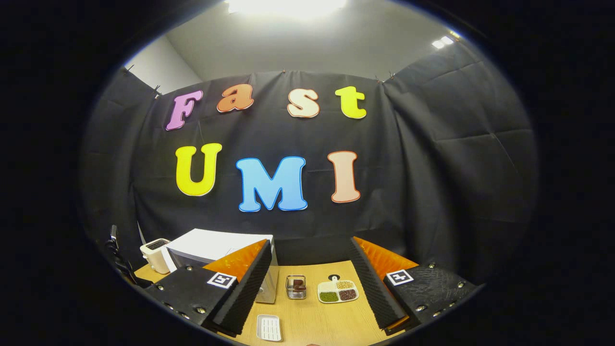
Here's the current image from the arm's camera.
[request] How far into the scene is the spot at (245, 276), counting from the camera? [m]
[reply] 0.07
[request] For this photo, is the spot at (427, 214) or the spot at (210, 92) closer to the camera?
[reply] spot at (427, 214)
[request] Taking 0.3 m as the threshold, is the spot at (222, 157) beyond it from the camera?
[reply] yes
